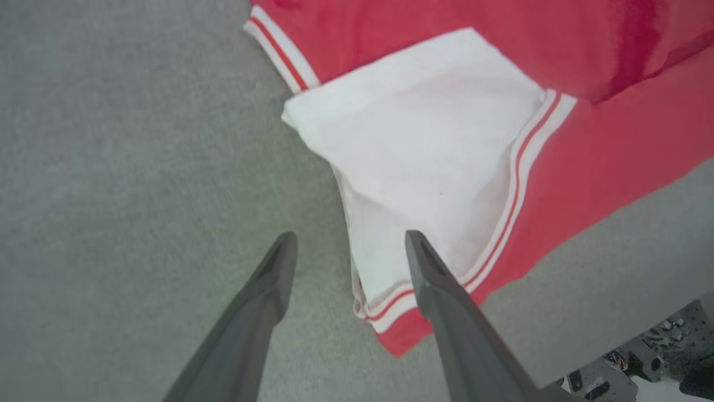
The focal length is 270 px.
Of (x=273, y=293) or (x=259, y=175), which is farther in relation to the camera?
(x=259, y=175)

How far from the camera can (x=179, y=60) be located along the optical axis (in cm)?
15.2

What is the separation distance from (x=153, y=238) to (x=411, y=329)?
0.499ft

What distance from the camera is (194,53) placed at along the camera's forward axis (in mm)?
153

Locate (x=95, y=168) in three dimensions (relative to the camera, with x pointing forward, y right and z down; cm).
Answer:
(14.2, -14.1, -1.3)

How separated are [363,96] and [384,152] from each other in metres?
0.032

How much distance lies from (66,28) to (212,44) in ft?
0.295

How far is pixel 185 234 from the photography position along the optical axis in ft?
0.473

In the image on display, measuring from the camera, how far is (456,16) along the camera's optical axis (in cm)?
16.0

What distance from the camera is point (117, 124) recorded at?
145 mm

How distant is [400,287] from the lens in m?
0.155

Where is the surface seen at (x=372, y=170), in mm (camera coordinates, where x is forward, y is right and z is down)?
(146, 9, -12)

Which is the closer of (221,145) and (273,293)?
(273,293)

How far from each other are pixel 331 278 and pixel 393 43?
13.6 centimetres

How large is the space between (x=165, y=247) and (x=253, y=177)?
0.059 m

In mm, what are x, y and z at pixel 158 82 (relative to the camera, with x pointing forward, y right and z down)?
(149, -110, -61)

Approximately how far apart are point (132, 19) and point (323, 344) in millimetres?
218

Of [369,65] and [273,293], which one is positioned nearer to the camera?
[273,293]

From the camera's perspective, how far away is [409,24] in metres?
0.153

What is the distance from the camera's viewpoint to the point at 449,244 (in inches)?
6.07

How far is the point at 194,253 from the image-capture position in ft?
0.473
